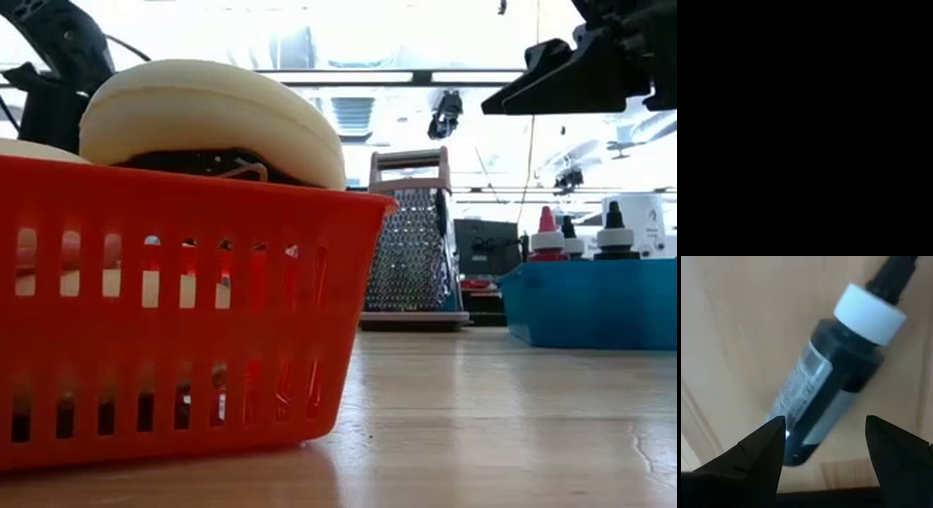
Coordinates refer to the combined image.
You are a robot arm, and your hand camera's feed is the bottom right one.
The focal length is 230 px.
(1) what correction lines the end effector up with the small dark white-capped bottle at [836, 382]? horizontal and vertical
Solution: 0.2 centimetres to the right and 2.4 centimetres up.
